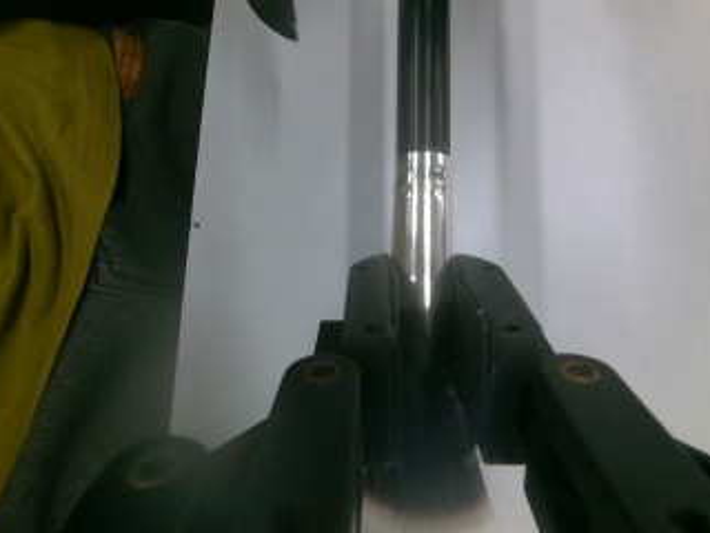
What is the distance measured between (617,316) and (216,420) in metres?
0.135

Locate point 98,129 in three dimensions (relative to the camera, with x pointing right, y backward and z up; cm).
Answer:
(-13.6, -26.2, 7.3)

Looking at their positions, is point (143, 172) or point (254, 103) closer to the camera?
point (254, 103)

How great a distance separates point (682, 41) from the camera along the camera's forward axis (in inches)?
6.24

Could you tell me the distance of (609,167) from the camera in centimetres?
15.7

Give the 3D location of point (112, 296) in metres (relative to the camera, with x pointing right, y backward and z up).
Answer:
(-0.119, -0.243, -0.015)

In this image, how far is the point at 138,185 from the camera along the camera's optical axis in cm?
26.5

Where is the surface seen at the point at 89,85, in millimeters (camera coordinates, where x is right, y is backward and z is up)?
(-145, -270, 99)

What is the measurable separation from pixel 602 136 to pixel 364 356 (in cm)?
13.1

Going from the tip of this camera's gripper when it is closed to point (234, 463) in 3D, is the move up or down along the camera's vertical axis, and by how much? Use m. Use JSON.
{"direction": "down", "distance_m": 0.018}

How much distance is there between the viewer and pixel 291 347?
0.525 feet

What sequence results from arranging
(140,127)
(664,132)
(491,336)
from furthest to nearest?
(140,127) → (664,132) → (491,336)

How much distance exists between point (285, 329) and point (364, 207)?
4.9 cm

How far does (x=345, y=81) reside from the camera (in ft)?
0.553

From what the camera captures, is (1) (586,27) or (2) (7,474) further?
(2) (7,474)

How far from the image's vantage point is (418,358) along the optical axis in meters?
0.092

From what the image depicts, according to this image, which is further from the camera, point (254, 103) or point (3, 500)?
point (3, 500)

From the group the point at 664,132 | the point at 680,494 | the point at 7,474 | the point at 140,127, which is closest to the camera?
the point at 680,494

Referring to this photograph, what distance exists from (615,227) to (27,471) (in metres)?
0.274

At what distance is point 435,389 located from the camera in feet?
0.295

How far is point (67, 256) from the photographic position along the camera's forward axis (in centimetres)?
24.4

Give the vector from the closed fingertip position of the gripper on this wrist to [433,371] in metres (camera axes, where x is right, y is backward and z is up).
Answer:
(0.001, 0.021, -0.014)

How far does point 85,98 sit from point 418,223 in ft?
0.826

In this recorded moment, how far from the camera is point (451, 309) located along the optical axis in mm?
94

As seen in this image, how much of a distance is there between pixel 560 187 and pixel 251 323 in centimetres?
11.2

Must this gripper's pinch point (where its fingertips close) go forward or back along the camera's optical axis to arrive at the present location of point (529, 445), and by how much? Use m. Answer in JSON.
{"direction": "back", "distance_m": 0.042}

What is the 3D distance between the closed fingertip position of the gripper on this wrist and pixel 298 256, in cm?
6.2
